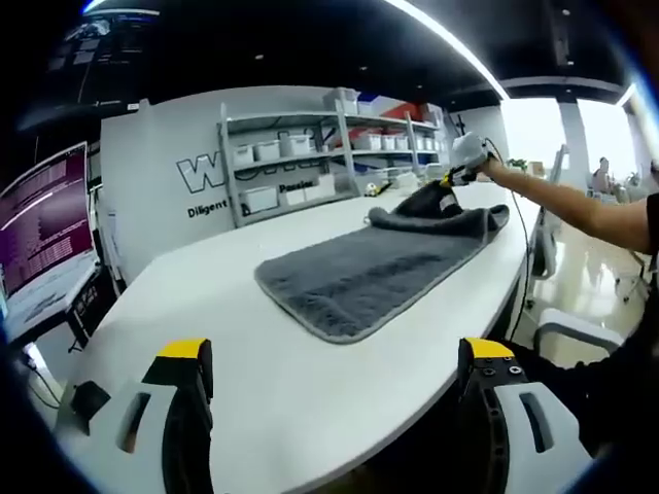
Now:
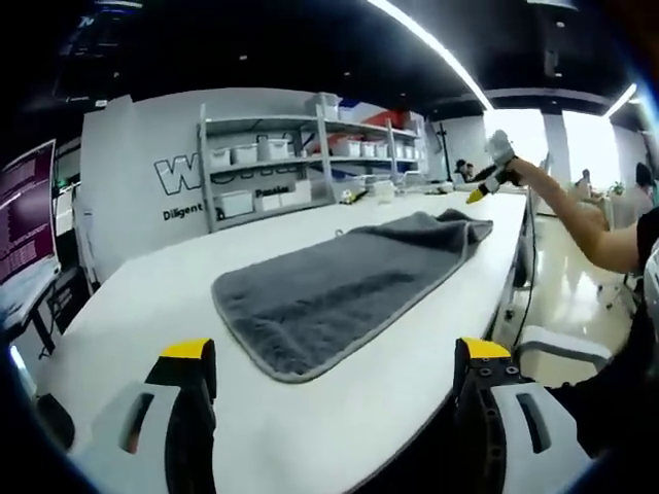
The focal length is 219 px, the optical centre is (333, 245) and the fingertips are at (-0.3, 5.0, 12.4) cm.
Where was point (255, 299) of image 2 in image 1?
[300, 280]
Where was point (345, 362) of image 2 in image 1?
[388, 326]
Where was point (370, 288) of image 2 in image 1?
[403, 267]
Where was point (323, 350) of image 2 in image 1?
[369, 316]
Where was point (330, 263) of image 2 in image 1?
[363, 249]
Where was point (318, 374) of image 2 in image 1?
[366, 335]
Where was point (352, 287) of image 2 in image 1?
[388, 266]
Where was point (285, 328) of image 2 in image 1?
[335, 301]
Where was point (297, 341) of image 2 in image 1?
[345, 310]
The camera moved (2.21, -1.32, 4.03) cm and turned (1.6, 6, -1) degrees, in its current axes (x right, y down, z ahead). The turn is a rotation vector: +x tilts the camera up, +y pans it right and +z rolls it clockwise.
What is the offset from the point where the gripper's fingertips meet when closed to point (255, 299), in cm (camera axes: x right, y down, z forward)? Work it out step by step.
Same point in image 1: (300, 280)
Lens distortion: too large to triangulate
Estimated depth: about 28.8 cm
Right of the camera: about -11.0 cm
Down from the camera: about 7.6 cm
Offset = (right, down, depth) - fingertips = (-11.0, 7.6, 28.8) - (-0.3, 5.0, 12.4) = (-10.7, 2.6, 16.4) cm
Between the fingers? no
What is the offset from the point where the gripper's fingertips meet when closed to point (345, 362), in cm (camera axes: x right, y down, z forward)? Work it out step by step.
Same point in image 1: (388, 326)
Lens distortion: too large to triangulate
Estimated depth: about 17.1 cm
Right of the camera: about 1.0 cm
Down from the camera: about 10.2 cm
Offset = (right, down, depth) - fingertips = (1.0, 10.2, 17.1) - (-0.3, 5.0, 12.4) = (1.3, 5.2, 4.7) cm
Between the fingers? no
